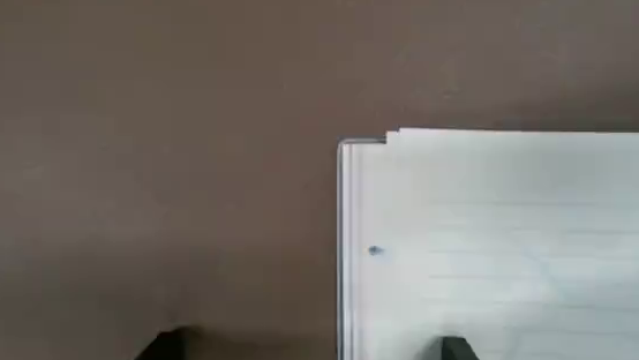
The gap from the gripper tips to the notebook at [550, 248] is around 8.4 centimeters.
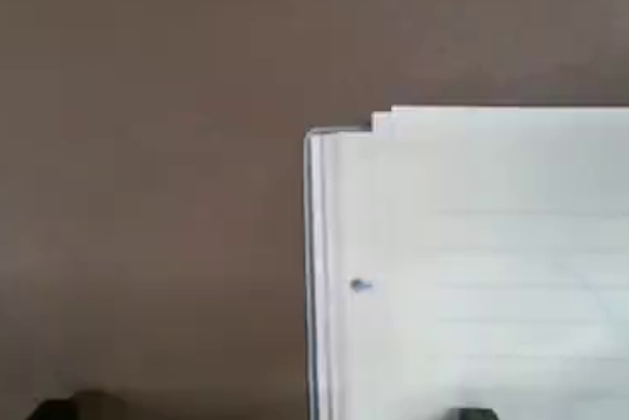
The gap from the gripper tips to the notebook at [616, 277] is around 8.4 centimeters.
